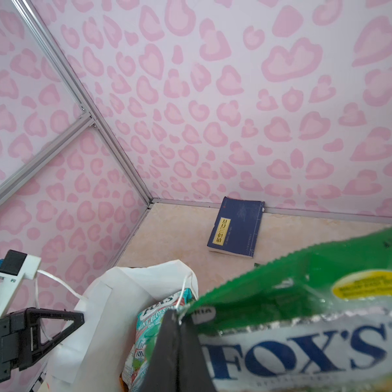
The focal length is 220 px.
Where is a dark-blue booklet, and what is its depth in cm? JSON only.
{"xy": [237, 229], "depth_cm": 64.8}
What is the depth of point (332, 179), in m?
0.533
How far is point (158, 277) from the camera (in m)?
0.381
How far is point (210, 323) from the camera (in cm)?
8.4
